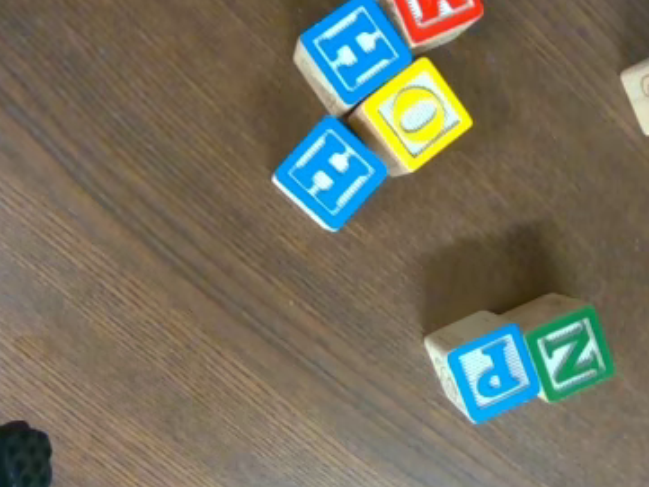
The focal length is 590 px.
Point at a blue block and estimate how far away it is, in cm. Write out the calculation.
Location: (493, 371)
Endpoints: (481, 338), (508, 409)
Span in the image = sqrt((508 - 481)^2 + (409 - 338)^2) = 76 px
Real span ≈ 2.9 cm
Distance = focal length * real span / span in the image = 590 * 2.9 / 76 = 22.5 cm
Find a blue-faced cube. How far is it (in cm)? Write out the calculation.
Location: (329, 175)
Endpoints: (300, 208), (360, 143)
Span in the image = sqrt((360 - 300)^2 + (208 - 143)^2) = 88 px
Real span ≈ 3.1 cm
Distance = focal length * real span / span in the image = 590 * 3.1 / 88 = 20.8 cm
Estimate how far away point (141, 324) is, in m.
0.228
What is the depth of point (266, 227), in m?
0.233
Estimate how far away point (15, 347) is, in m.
0.222
